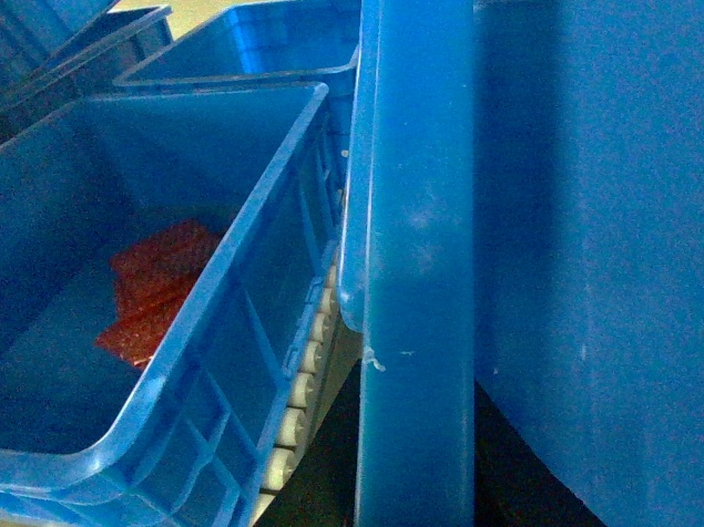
* **viewer distance to the spot at (24, 111):** 0.594 metres
* **viewer distance to the spot at (338, 174):** 0.510 metres
* **viewer distance to the spot at (648, 238):** 0.207 metres
* **viewer distance to the spot at (534, 316):** 0.210 metres
* **viewer distance to the spot at (654, 402):** 0.187 metres
* **viewer distance to the spot at (143, 437):** 0.188 metres
* **depth reading for the spot at (623, 40):** 0.233 metres
